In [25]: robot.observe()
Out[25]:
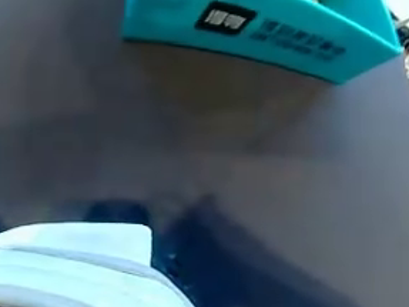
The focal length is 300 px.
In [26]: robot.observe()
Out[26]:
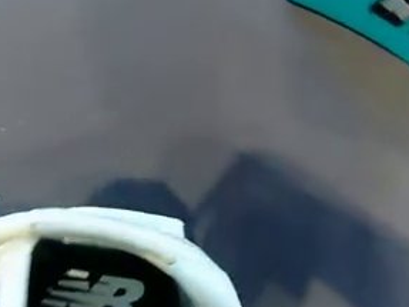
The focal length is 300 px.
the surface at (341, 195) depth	25.4 centimeters
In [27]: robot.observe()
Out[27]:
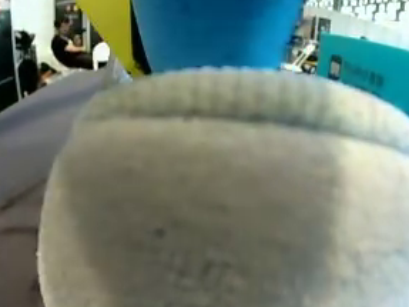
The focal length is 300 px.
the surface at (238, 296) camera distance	3.6 centimeters
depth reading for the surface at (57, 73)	351.2 centimeters
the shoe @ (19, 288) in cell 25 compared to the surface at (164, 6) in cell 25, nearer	the shoe @ (19, 288) in cell 25
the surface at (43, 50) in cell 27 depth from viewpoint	350.9 centimeters
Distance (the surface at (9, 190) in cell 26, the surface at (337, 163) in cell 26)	26.8 centimeters
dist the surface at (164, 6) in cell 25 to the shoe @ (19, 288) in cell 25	30.3 centimeters
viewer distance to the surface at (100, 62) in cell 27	208.7 centimeters
